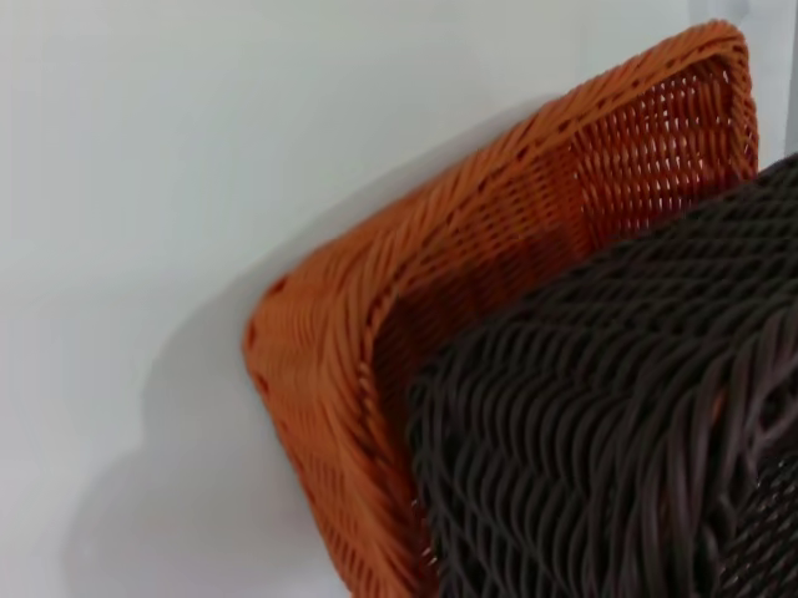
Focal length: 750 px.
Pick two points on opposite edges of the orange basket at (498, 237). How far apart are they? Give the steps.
Real span ≈ 23.6 cm
Edge pixels: (308, 498), (649, 50)
Span in pixels = √((649 - 308)² + (498 - 50)²) = 563 px
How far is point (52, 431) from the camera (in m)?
0.244
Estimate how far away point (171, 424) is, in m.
0.274
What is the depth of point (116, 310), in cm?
25.3
